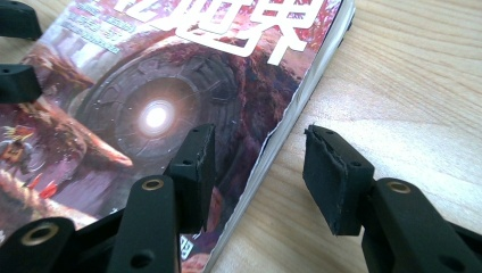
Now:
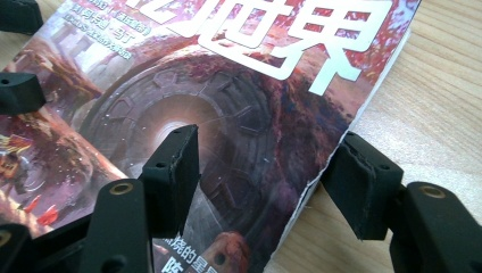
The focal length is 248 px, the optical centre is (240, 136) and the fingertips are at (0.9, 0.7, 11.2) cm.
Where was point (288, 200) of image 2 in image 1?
[252, 151]
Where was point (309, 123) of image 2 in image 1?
[268, 88]
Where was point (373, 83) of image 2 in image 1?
[316, 51]
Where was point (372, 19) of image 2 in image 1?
[314, 3]
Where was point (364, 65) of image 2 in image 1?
[309, 38]
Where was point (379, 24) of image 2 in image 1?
[319, 6]
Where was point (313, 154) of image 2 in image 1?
[272, 111]
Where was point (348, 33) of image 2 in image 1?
[296, 15]
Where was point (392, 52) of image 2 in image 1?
[330, 26]
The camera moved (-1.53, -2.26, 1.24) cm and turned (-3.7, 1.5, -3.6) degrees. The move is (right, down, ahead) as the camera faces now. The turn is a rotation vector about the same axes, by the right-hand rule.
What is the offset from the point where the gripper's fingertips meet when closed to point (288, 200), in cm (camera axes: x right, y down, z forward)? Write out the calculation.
Same point in image 1: (252, 151)
Lens distortion: small
With the camera's turn undone = (252, 151) rotated by (3.7, -1.5, 3.6) degrees = (245, 135)
Shift in y = 135 - 200 = -65 px
Pixels from centre = 135 - 136 = -1 px
Depth = (focal length · move down - pixels from centre · move ahead) / shift = (248 · (-2.26) - (-1) · 1.24) / (-65) = (-560.48 - (-1.24)) / (-65) = -559.24 / (-65) = 8.6 cm
Right of the camera = (x - centre x) · depth / focal length = (288 - 240) · 8.6 / 248 = 1.7 cm
Down from the camera = (y - centre y) · depth / focal length = (200 - 136) · 8.6 / 248 = 2.2 cm
Offset = (right, down, depth) - fingertips = (1.7, 2.2, 8.6) - (0.9, 0.7, 11.2) = (0.8, 1.5, -2.6) cm
Between the fingers? maybe
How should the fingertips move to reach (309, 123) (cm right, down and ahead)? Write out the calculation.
Same point in image 1: (268, 88)
Lens distortion: small
With the camera's turn undone = (268, 88) rotated by (3.7, -1.5, 3.6) degrees = (265, 73)
Shift in y = 73 - 123 = -50 px
Pixels from centre = 73 - 136 = -63 px
Depth = (focal length · move down - pixels from centre · move ahead) / shift = (248 · (-2.26) - (-63) · 1.24) / (-50) = (-560.48 - (-78.12)) / (-50) = -482.36 / (-50) = 9.6 cm
Right of the camera = (x - centre x) · depth / focal length = (309 - 240) · 9.6 / 248 = 2.7 cm
Down from the camera = (y - centre y) · depth / focal length = (123 - 136) · 9.6 / 248 = -0.5 cm
Offset = (right, down, depth) - fingertips = (2.7, -0.5, 9.6) - (0.9, 0.7, 11.2) = (1.8, -1.2, -1.6) cm
Between the fingers? maybe
